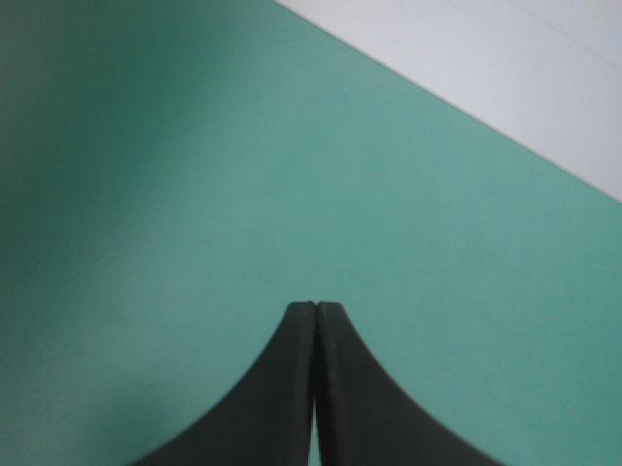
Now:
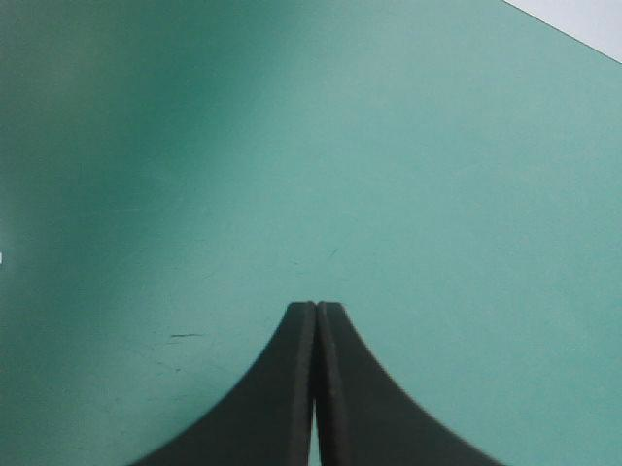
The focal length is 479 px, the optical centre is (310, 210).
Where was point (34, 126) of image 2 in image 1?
out of view
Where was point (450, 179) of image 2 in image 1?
[408, 293]
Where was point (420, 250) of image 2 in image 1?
hidden
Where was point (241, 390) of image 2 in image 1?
on the gripper
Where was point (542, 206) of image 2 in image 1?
[494, 317]
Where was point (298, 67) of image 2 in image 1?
[257, 175]
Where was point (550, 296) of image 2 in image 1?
[502, 414]
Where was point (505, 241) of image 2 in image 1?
[461, 358]
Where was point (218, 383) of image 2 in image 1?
out of view
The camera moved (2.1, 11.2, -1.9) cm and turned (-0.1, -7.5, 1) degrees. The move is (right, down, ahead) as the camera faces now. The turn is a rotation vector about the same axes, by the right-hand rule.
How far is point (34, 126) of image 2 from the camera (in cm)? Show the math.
Same point in image 1: out of view, so can't triangulate
Depth ≈ 41.0 cm
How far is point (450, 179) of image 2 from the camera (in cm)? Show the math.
Same point in image 1: (408, 293)
Lens distortion: small
Without the rotation = (408, 293) rotated by (0.1, 7.5, -1) degrees = (477, 293)
Shift in y = 293 − 179 = 114 px
Pixels from centre = 293 − 210 = 83 px
Depth = (focal length × move down − pixels from centre × move ahead) ÷ shift = (479 × 11.2 − 83 × (-1.9)) ÷ 114 = (5364.8 − (-157.7)) ÷ 114 = 5522.5 ÷ 114 = 48.4 cm
